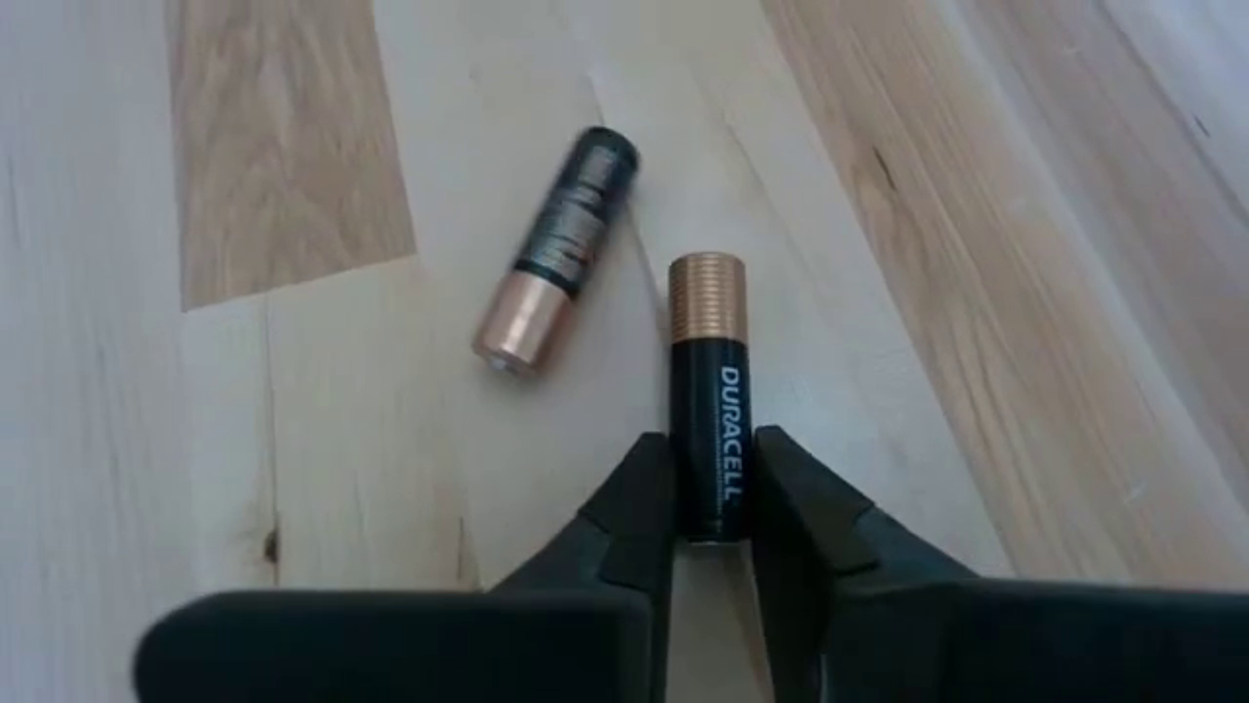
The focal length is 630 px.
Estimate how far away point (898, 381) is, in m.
0.103
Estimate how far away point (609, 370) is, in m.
0.103
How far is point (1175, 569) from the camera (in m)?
0.095
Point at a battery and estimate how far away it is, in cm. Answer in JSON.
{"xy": [709, 381], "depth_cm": 9.5}
